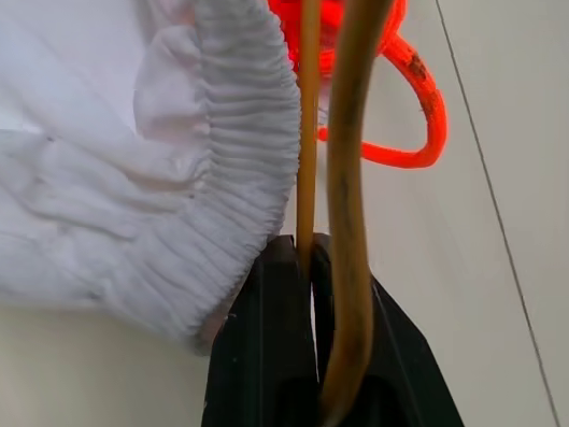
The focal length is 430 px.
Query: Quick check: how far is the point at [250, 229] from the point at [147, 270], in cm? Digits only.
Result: 2.2
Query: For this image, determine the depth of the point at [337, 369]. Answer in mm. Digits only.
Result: 62
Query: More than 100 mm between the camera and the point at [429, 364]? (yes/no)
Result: no
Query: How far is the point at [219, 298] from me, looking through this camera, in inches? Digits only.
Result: 3.1
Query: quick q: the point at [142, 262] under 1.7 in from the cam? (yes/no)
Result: no
